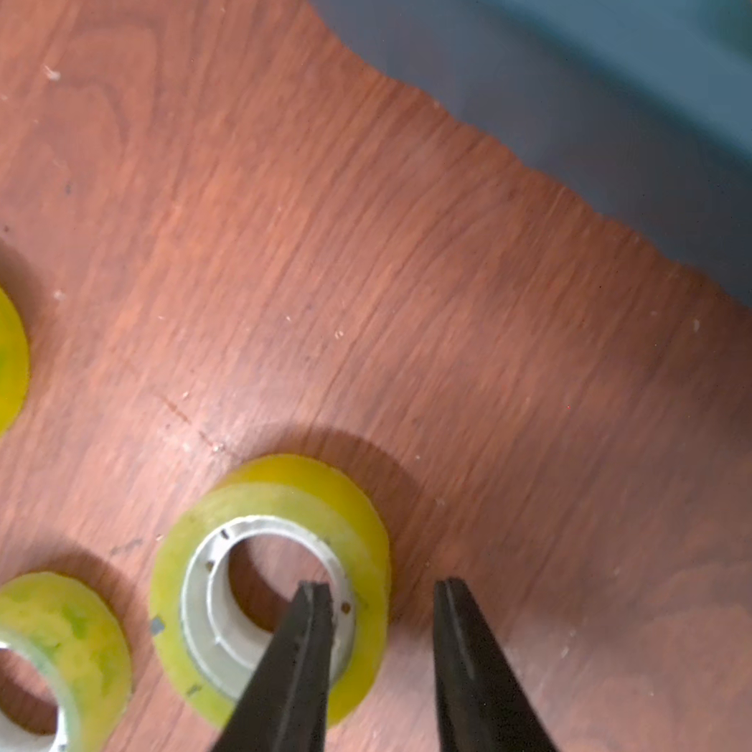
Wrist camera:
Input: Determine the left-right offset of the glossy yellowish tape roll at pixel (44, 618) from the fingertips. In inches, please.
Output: Left 3.0 inches
